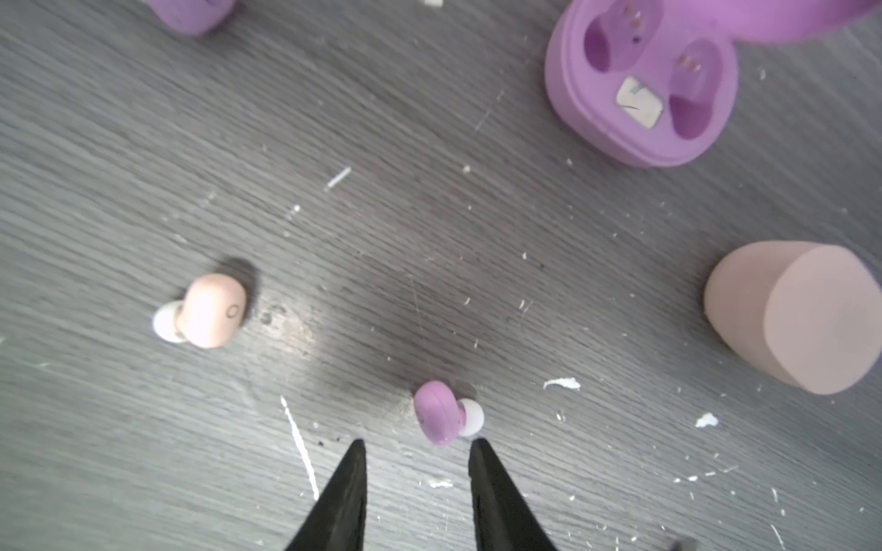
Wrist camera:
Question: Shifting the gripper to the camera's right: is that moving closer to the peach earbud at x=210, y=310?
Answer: no

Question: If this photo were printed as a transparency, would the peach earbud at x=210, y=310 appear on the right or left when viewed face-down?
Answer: right

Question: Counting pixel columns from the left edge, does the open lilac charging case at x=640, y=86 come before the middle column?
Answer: no

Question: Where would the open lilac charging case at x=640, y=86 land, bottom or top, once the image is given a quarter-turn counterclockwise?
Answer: top

